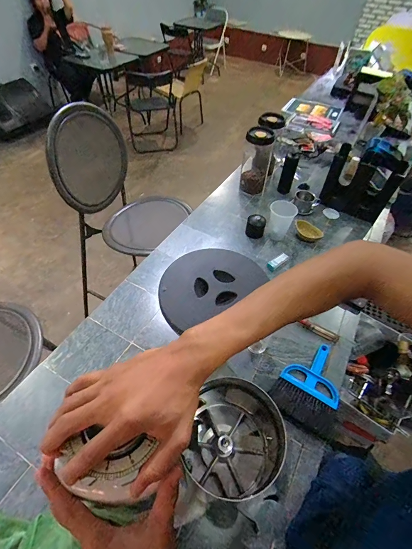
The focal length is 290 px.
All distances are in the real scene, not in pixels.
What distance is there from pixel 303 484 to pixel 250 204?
34.78 inches

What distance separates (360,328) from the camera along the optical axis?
3.603 ft

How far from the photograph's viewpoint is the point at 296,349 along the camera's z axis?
75.8cm

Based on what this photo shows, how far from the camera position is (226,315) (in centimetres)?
34.4

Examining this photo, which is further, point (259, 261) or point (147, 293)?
point (259, 261)

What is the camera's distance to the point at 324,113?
66.34 inches

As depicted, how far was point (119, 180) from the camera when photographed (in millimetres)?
1474

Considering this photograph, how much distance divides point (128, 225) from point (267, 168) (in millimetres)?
946

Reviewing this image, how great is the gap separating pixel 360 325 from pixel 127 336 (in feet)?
2.804

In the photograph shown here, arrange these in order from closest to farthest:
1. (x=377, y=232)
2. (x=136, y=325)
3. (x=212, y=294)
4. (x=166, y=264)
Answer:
(x=212, y=294) < (x=136, y=325) < (x=166, y=264) < (x=377, y=232)

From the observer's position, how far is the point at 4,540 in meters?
0.488

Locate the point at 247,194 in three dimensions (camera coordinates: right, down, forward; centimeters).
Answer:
(17.2, -33.2, 120.6)

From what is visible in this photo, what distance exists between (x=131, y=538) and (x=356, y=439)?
1010 mm

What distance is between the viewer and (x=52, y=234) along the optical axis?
2.544m

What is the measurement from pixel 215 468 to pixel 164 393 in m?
0.171

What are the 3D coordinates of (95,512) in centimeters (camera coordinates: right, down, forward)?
(-11.3, 24.2, 29.7)

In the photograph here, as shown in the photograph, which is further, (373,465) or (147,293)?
(147,293)

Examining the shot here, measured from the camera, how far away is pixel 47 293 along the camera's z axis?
2.075 metres

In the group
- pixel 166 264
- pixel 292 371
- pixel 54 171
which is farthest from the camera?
pixel 54 171

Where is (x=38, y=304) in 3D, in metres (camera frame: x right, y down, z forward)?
(-1.161, 0.206, 2.024)

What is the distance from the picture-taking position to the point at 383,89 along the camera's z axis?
4.310 ft

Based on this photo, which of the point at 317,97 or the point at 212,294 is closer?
the point at 212,294

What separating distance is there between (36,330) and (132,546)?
2.686ft
